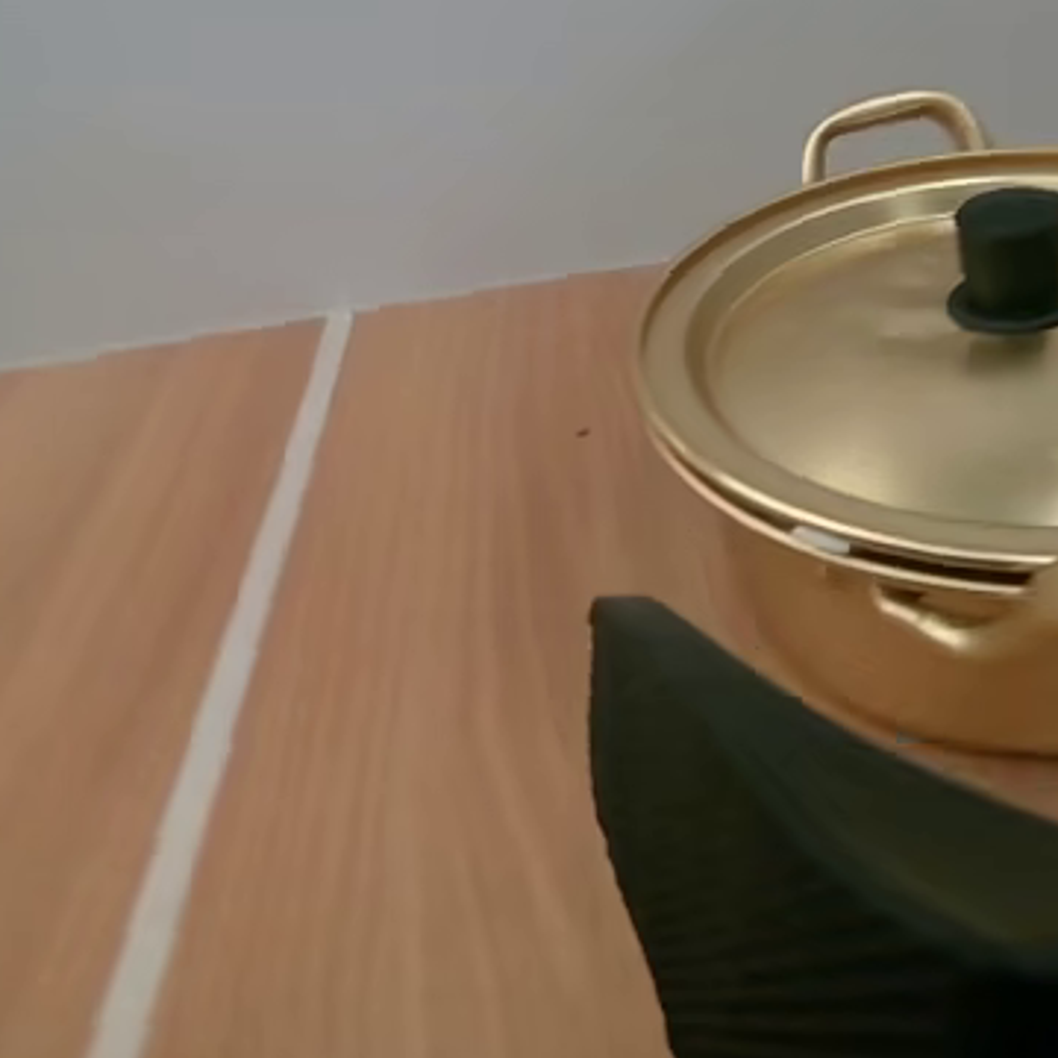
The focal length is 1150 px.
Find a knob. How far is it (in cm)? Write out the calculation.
Pixel: (1015, 260)
Edges: (1016, 186), (1016, 336)
Apparent size = 336 - 186 = 150 px
Real size: about 3.3 cm
Distance from the camera = focal length * real size / apparent size = 1150 * 3.3 / 150 = 25.3 cm
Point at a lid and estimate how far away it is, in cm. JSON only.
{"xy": [909, 371], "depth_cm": 25.1}
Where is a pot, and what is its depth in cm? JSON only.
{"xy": [1027, 650], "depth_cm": 20.1}
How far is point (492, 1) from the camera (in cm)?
43.1
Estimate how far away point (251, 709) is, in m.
0.32
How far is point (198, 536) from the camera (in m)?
0.40
